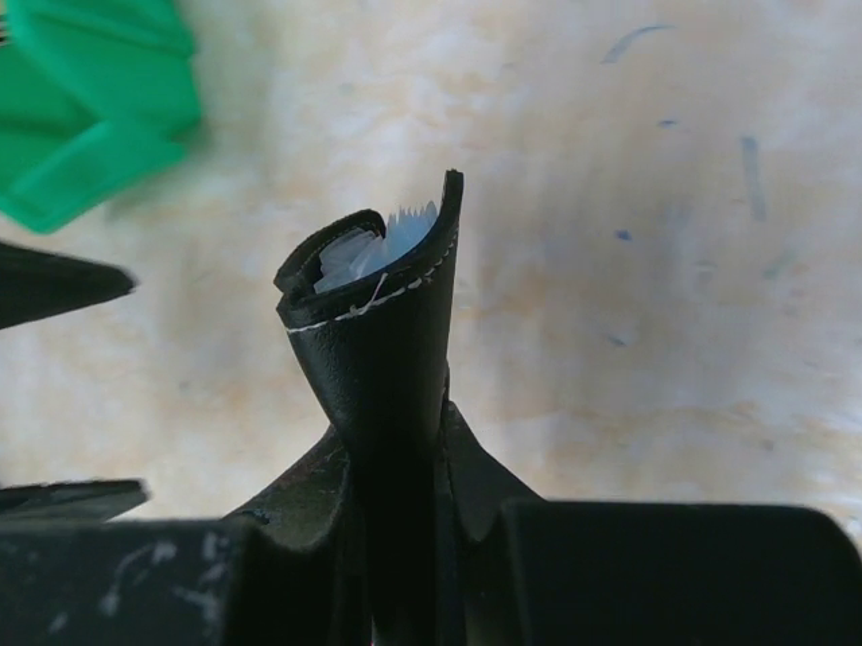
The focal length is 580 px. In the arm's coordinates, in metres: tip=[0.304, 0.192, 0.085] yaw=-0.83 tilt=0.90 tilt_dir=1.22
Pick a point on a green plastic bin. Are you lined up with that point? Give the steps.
Green plastic bin: pixel (47, 117)
Where the gripper would land if lowered vertically: (514, 366)
Gap right in the picture ~ -0.257 m
Gap up in the picture ~ 0.115 m
Picture right, in the arm's axes = (cos(yaw), sin(yaw)) = (cos(-0.83), sin(-0.83)) = (0.675, -0.738)
Picture up, in the arm's axes = (-sin(yaw), cos(yaw)) = (0.738, 0.675)
Move = gap right * picture right + gap up * picture up = -0.257 * (0.675, -0.738) + 0.115 * (0.738, 0.675) = (-0.089, 0.267) m
Target = tip + move = (0.304, 0.192) + (-0.089, 0.267) = (0.215, 0.459) m
Distance to move = sqrt((-0.089)**2 + 0.267**2) = 0.281 m
Lined up (within 0.02 m)? 0.281 >= 0.02, so no
